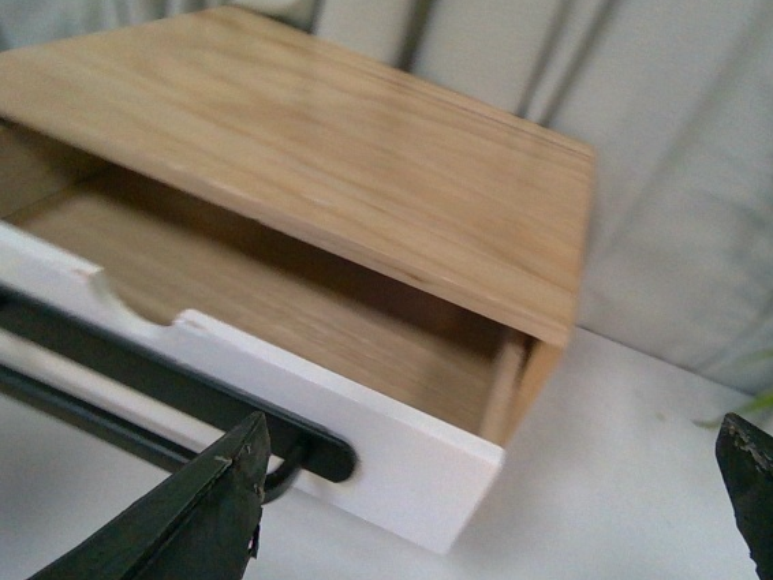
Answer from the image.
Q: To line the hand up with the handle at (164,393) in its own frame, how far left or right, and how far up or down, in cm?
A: Move the gripper 12.8 cm left and 8.3 cm down.
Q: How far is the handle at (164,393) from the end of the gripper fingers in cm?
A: The handle at (164,393) is 18.7 cm away.
